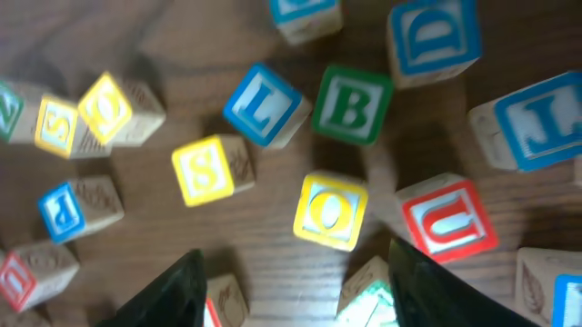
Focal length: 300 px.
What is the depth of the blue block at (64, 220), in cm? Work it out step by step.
Physical size ~ 3.2 cm
Endpoints: (52, 191), (72, 237)
Apparent size = sqrt((72 - 52)**2 + (237 - 191)**2) = 50 px
Distance = focal length * physical size / apparent size = 300 * 3.2 / 50 = 19.2 cm
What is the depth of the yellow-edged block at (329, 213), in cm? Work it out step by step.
Physical size ~ 3.4 cm
Endpoints: (322, 245), (339, 175)
Apparent size = sqrt((339 - 322)**2 + (245 - 175)**2) = 72 px
Distance = focal length * physical size / apparent size = 300 * 3.4 / 72 = 14.2 cm
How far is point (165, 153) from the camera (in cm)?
19.2
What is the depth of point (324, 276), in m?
0.169
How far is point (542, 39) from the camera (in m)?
0.135
